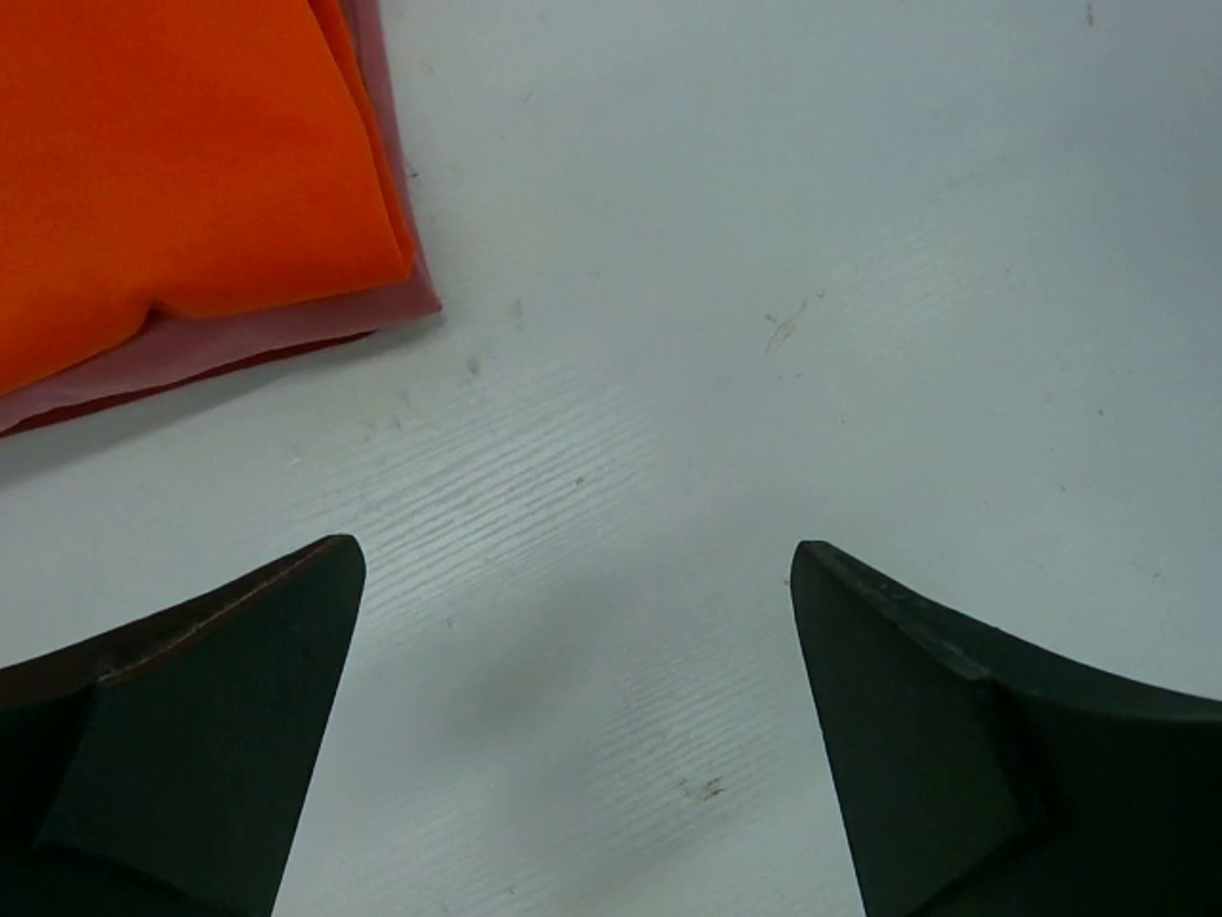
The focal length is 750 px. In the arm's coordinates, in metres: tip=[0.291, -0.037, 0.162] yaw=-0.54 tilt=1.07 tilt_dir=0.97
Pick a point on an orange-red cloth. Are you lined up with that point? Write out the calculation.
Orange-red cloth: pixel (193, 161)
Spot straight below the gripper: (552, 582)
Gap right in the image ≈ -0.110 m
Gap up in the image ≈ 0.119 m
Image right, in the arm's axes = (cos(yaw), sin(yaw)) = (cos(-0.54), sin(-0.54)) = (0.858, -0.514)
Image up, in the arm's axes = (-sin(yaw), cos(yaw)) = (0.514, 0.858)
Move = gap right × image right + gap up × image up = -0.110 × (0.858, -0.514) + 0.119 × (0.514, 0.858) = (-0.033, 0.159) m
Goal = tip + move = (0.291, -0.037) + (-0.033, 0.159) = (0.258, 0.122) m
Length of the move = √((-0.033)² + 0.159²) = 0.162 m
Lined up (within 0.02 m)? 0.162 ≥ 0.02, so no
